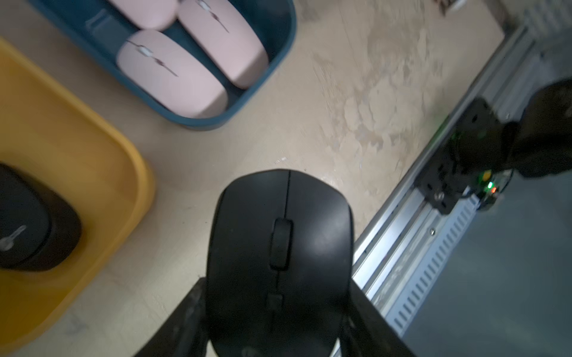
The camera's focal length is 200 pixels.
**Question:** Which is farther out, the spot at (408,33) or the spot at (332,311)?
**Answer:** spot at (408,33)

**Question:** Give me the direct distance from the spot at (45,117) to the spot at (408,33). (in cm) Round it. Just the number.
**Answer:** 46

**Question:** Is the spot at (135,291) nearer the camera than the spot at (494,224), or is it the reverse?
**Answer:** spot at (135,291)

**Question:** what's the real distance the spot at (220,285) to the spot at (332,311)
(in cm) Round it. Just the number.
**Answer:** 4

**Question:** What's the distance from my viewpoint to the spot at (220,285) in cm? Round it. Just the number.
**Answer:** 8

